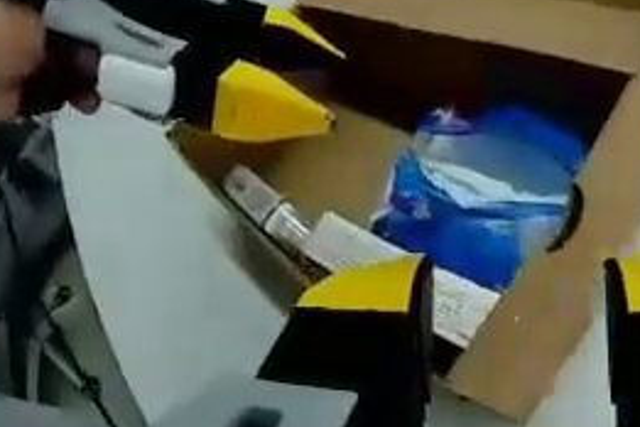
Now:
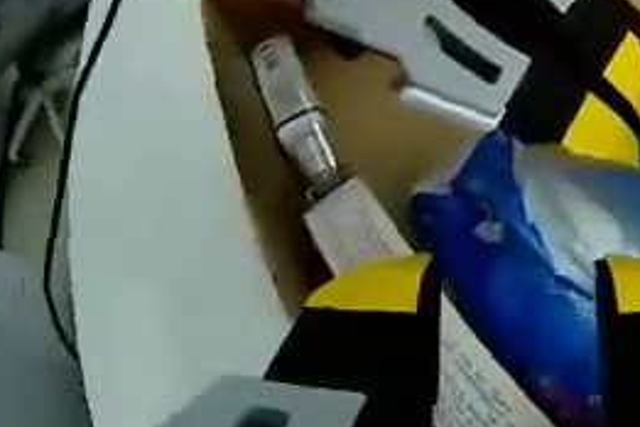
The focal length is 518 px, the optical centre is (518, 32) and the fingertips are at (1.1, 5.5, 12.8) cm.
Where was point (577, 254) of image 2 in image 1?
[479, 199]
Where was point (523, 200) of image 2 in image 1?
[433, 181]
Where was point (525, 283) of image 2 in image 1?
[455, 229]
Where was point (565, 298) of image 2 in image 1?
[483, 227]
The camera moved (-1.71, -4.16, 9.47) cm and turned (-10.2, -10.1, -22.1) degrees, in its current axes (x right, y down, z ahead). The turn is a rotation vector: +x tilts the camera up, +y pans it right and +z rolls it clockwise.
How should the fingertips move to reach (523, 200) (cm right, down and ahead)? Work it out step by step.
Match in image 1: (433, 181)
Lens distortion: small
With the camera's turn undone = (433, 181) rotated by (10.2, 10.1, 22.1) degrees = (494, 62)
Parallax in y = 62 - 200 = -138 px
Pixels from centre = 62 - 32 = 30 px
Depth = (focal length · move down - pixels from centre · move ahead) / parallax = (518 · (-4.16) - 30 · 9.47) / (-138) = (-2154.88 - 284.1) / (-138) = -2438.98 / (-138) = 17.7 cm
Right of the camera ≈ 0.2 cm
Down from the camera ≈ 5.9 cm
Offset = (right, down, depth) - fingertips = (0.2, 5.9, 17.7) - (1.1, 5.5, 12.8) = (-0.9, 0.4, 4.9) cm
Would the fingertips close on that exact spot? no
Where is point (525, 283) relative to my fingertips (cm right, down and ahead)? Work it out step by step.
Match in image 1: (455, 229)
Lens distortion: large, but it has little effect on this depth
With the camera's turn undone = (455, 229) rotated by (10.2, 10.1, 22.1) degrees = (497, 110)
Parallax in y = 110 - 283 = -173 px
Pixels from centre = 110 - 32 = 78 px
Depth = (focal length · move down - pixels from centre · move ahead) / parallax = (518 · (-4.16) - 78 · 9.47) / (-173) = (-2154.88 - 738.66) / (-173) = -2893.54 / (-173) = 16.7 cm
Right of the camera ≈ 0.3 cm
Down from the camera ≈ 8.8 cm
Offset = (right, down, depth) - fingertips = (0.3, 8.8, 16.7) - (1.1, 5.5, 12.8) = (-0.8, 3.3, 3.9) cm
Would the fingertips close on that exact spot? no
